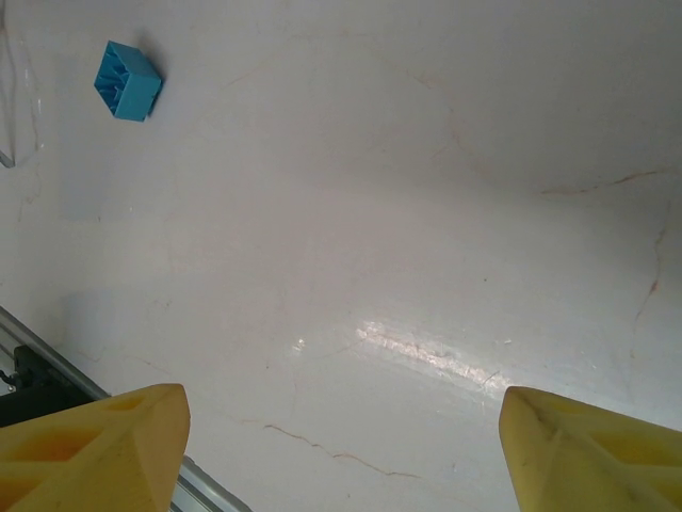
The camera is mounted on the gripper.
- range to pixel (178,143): 25.5cm
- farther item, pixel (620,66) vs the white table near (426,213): The white table near (426,213)
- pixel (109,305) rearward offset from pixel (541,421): 25.8cm
